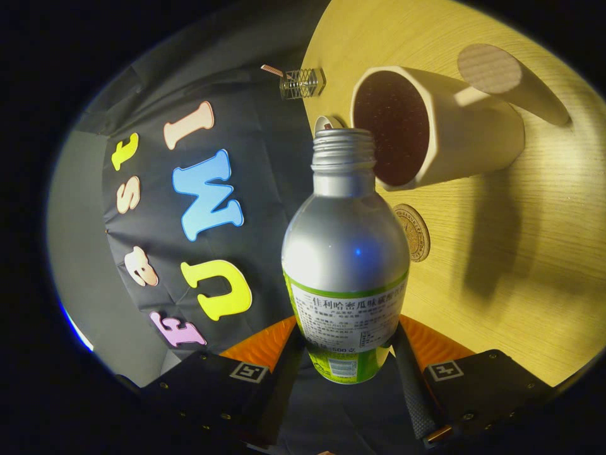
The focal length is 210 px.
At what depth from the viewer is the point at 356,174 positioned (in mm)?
79

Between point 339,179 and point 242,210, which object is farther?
point 242,210

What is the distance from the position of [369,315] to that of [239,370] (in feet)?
0.225

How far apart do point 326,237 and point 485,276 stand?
0.693 feet

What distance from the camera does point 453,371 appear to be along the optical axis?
0.046 meters

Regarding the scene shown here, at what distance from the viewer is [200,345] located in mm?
818

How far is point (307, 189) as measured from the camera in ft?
2.433

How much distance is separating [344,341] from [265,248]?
68.9 centimetres

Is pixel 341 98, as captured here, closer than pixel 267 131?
Yes

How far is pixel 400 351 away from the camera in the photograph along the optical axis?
88 mm

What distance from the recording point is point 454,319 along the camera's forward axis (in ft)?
0.720

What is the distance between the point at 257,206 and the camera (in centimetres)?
75.0

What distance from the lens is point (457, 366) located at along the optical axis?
0.159 feet

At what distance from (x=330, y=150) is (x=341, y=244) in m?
0.044

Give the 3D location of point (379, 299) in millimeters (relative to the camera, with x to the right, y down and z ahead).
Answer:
(31, 36, 79)

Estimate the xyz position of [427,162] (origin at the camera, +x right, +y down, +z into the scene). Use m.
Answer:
(0.052, -0.033, 0.074)

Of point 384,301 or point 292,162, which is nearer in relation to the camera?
point 384,301

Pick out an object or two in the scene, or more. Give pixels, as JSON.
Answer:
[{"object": "plain grey panel", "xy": [74, 253]}]
